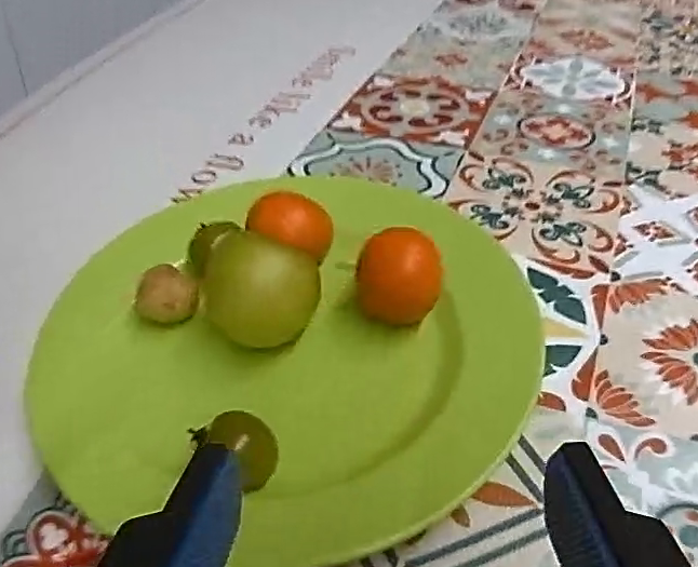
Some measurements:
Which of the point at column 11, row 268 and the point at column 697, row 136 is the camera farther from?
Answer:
the point at column 697, row 136
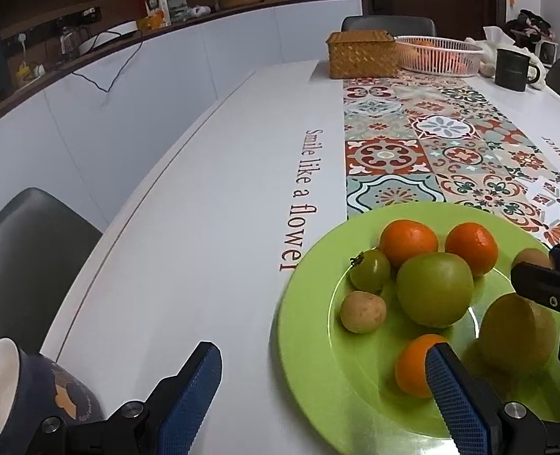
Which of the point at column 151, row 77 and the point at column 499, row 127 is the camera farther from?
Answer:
the point at column 151, row 77
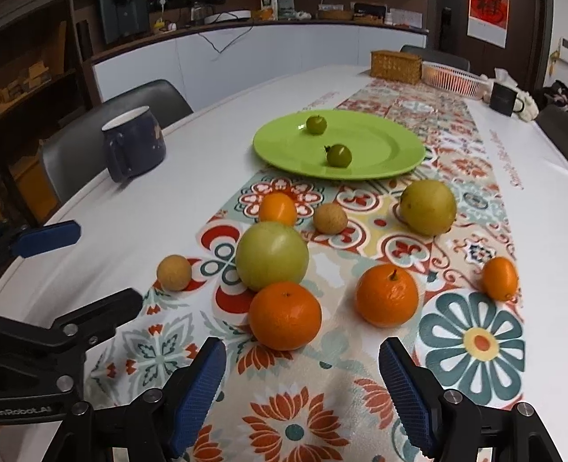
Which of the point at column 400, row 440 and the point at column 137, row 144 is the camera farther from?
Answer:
the point at column 137, row 144
